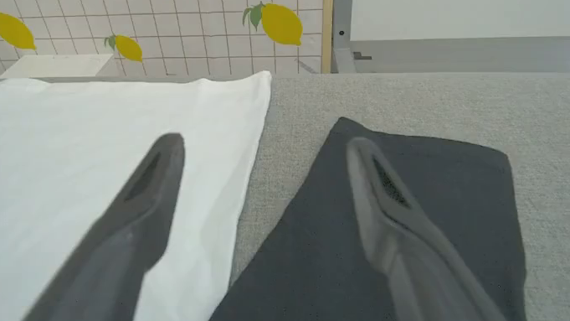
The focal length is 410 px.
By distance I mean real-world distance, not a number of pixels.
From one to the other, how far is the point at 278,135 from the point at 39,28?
0.816 m

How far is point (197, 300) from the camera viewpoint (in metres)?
0.172

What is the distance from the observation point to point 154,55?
2.807 feet

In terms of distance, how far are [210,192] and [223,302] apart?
0.223 ft

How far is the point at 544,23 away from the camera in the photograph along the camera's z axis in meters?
0.959

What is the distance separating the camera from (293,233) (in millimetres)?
192

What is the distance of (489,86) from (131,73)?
752mm

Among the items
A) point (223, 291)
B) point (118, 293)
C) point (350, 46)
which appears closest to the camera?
point (118, 293)

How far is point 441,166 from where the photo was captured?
23.4cm

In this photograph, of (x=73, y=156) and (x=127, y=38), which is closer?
(x=73, y=156)

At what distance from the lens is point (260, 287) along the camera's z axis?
0.560ft

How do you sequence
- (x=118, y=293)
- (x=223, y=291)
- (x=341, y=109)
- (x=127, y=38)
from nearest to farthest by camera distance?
(x=118, y=293) < (x=223, y=291) < (x=341, y=109) < (x=127, y=38)

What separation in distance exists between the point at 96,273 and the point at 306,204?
0.470ft

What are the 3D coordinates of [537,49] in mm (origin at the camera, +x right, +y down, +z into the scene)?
(608, -268, 1006)

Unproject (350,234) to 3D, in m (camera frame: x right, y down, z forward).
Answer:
(0.029, 0.033, 0.194)

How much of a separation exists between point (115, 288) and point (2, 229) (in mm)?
176

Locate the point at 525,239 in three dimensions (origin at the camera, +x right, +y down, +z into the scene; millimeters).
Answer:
(106, 34, 194)

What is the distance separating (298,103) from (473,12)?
0.836 metres

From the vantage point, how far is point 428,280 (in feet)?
0.273

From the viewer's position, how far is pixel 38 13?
80.0 centimetres

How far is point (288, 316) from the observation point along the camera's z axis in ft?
0.535

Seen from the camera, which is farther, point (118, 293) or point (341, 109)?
point (341, 109)

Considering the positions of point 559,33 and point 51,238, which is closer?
point 51,238
